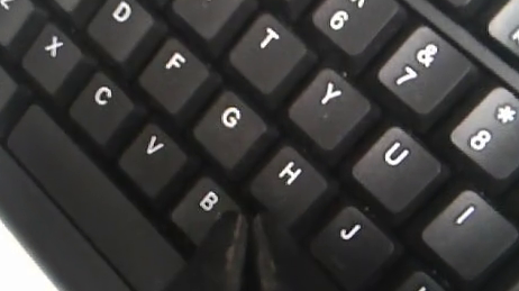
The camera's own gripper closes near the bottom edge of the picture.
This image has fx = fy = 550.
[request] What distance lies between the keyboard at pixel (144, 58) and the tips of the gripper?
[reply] ~2.3 in.
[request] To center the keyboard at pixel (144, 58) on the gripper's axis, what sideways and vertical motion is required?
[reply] 1.0 in left / 1.6 in up.
